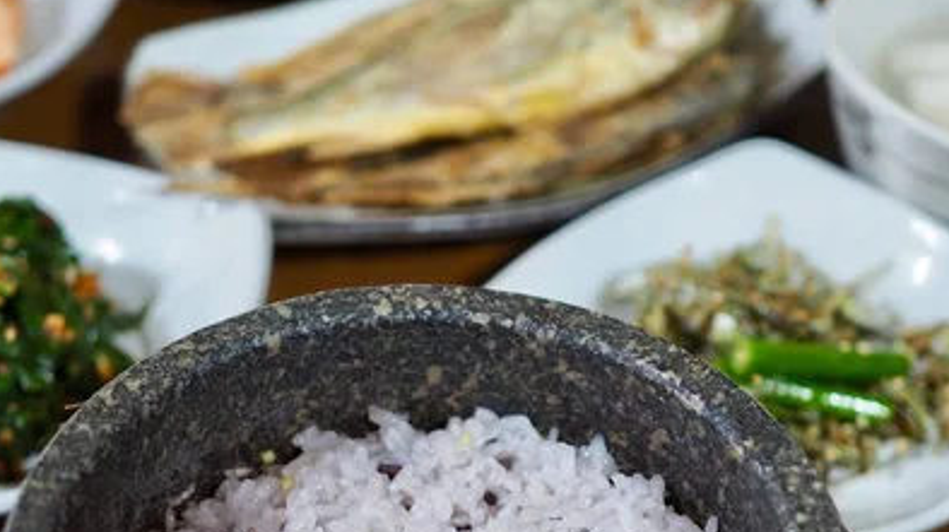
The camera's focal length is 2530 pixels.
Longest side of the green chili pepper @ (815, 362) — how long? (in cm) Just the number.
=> 4.5
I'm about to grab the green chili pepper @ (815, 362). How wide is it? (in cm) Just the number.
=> 0.9
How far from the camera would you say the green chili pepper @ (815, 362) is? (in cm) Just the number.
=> 63.0
